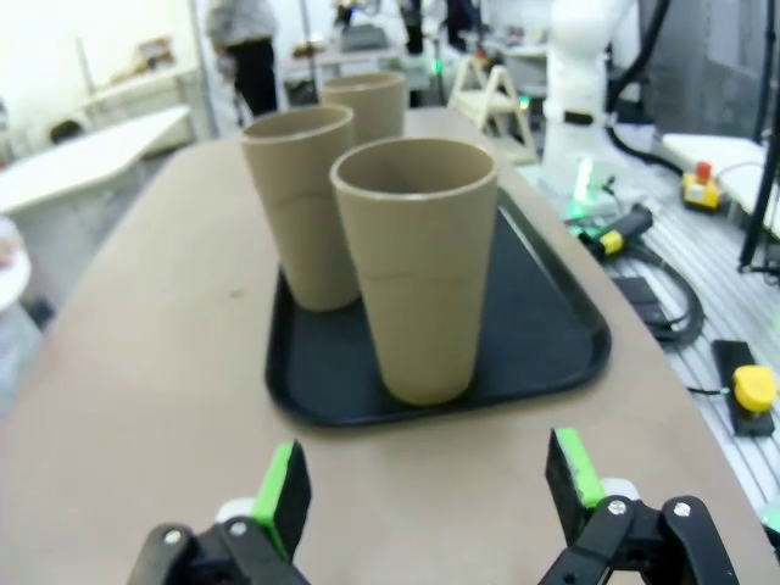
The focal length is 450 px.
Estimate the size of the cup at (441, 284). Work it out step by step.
Real size ≈ 16.3 cm
Endpoints: (405, 139), (467, 383)
Apparent size = sqrt((467 - 405)^2 + (383 - 139)^2) = 252 px
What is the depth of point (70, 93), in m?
3.367
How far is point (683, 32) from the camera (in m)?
2.422
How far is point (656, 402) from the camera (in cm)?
27.3
